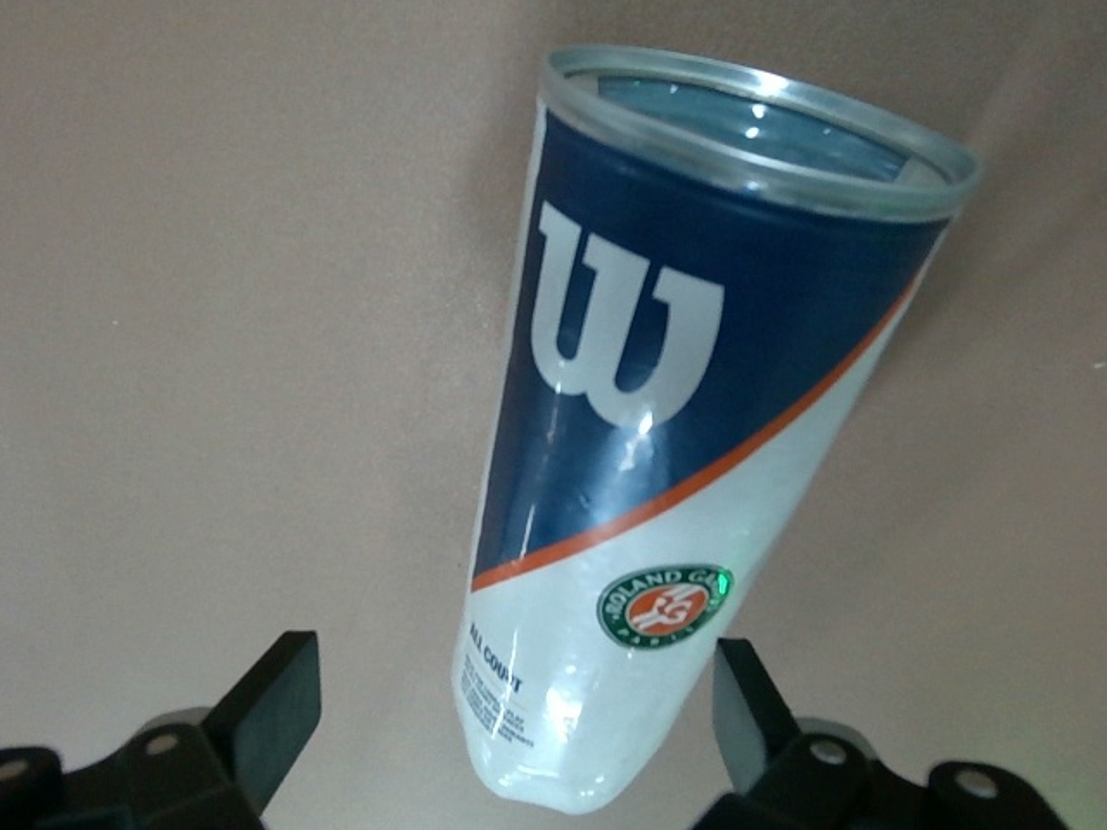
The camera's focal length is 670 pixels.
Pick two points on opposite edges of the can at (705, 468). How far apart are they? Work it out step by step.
Real span ≈ 17.2 cm
Edge pixels: (663, 741), (768, 74)
Span in the image = √((768 − 663)² + (741 − 74)²) = 675 px
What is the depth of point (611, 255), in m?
0.100
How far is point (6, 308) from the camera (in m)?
0.223
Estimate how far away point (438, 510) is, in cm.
23.9
